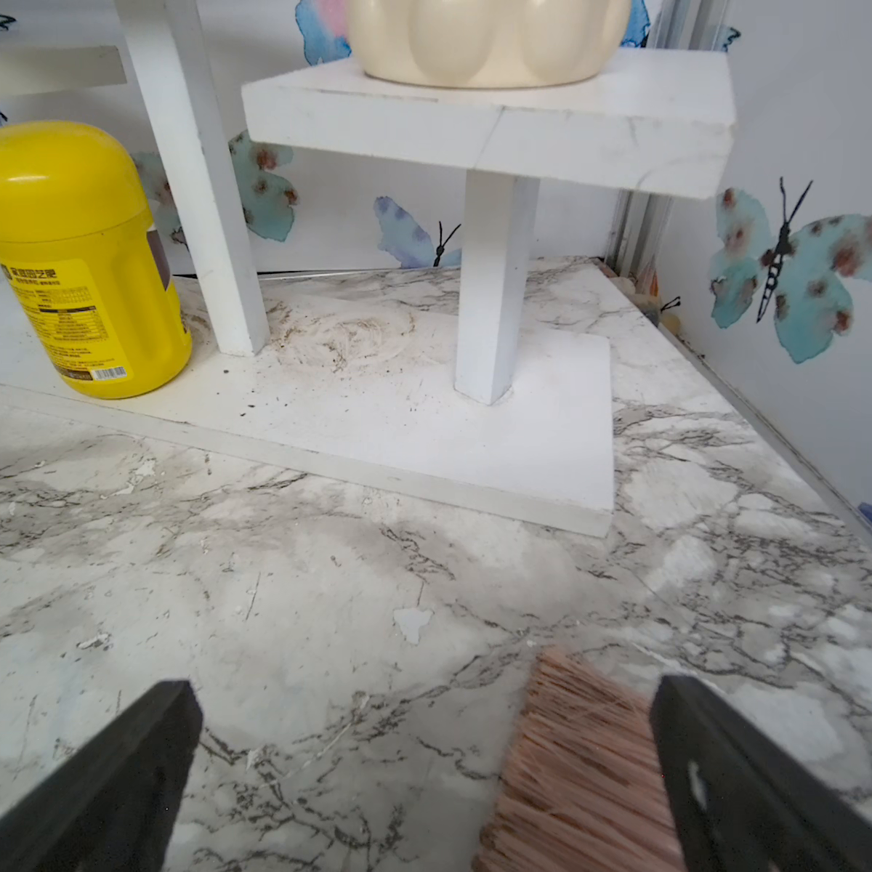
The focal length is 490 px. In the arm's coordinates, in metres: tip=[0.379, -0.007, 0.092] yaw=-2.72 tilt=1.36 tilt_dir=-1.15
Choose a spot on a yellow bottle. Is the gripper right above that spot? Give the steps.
Yellow bottle: at (81, 256)
Going straight down, the gripper lands at: (410, 843)
Gap right in the image ≈ -0.155 m
Gap up in the image ≈ 0.180 m
Image right, in the arm's axes = (cos(yaw), sin(yaw)) = (cos(-2.72), sin(-2.72)) = (-0.912, -0.409)
Image up, in the arm's axes = (-sin(yaw), cos(yaw)) = (0.409, -0.912)
Move = gap right × image right + gap up × image up = -0.155 × (-0.912, -0.409) + 0.180 × (0.409, -0.912) = (0.215, -0.101) m
Goal = tip + move = (0.379, -0.007) + (0.215, -0.101) = (0.594, -0.108) m
Distance to move = √(0.215² + (-0.101)²) = 0.238 m
Lined up (within 0.02 m)? 0.238 ≥ 0.02, so no
